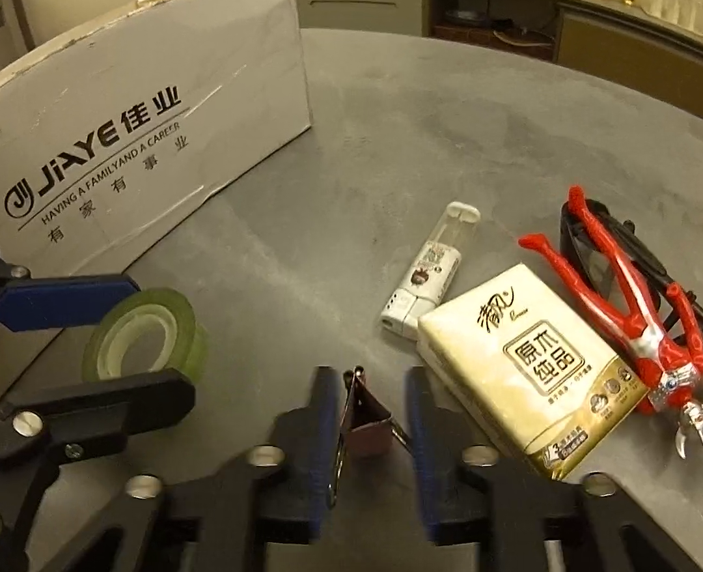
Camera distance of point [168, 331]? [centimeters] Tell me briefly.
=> 11.7 centimeters.
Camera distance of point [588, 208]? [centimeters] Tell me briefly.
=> 16.0 centimeters.
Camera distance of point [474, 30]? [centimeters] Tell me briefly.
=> 119.5 centimeters.
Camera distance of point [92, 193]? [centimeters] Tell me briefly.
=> 16.3 centimeters.
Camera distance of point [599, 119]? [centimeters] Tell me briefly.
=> 27.7 centimeters.
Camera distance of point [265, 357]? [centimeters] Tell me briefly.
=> 16.1 centimeters.
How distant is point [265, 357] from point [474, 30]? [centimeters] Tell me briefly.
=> Close to 148.4 centimeters.
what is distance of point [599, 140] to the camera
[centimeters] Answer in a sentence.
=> That's 25.4 centimeters.
